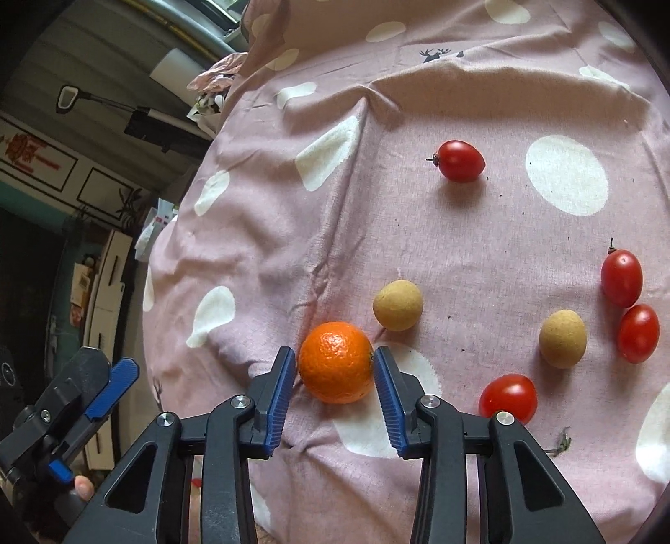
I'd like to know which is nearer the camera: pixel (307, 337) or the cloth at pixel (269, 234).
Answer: Pixel (307, 337) is closer.
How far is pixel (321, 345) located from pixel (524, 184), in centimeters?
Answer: Just about 15.7 centimeters.
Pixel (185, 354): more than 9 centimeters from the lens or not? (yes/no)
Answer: yes
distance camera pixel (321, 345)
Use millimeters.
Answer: About 119 millimeters.
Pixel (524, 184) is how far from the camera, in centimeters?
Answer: About 12.2 centimeters from the camera.
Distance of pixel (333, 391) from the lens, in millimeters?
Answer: Maybe 115 millimeters.
